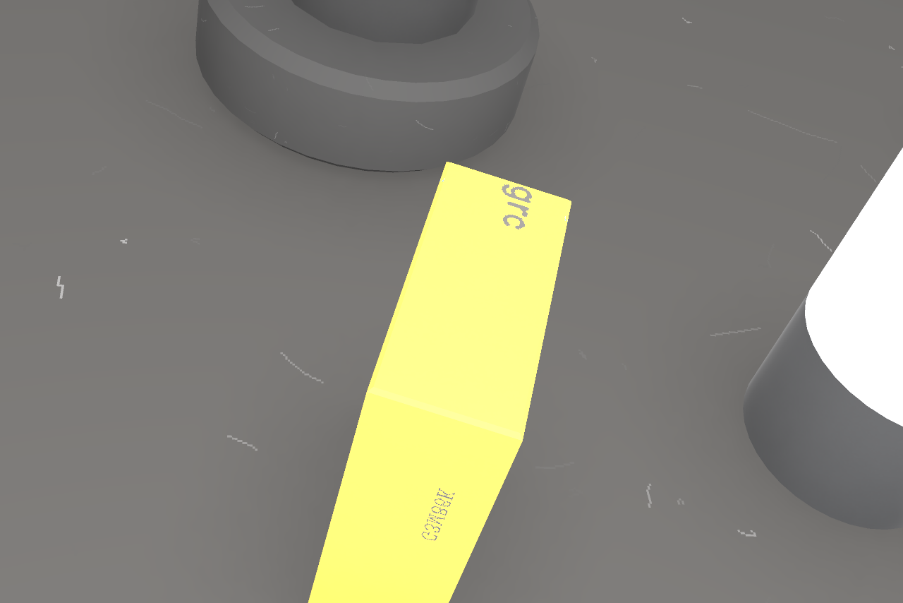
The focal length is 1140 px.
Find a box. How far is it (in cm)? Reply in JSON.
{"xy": [446, 394], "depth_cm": 19.2}
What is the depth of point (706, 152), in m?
0.407
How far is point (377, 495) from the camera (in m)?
0.209
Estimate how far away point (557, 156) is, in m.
0.385
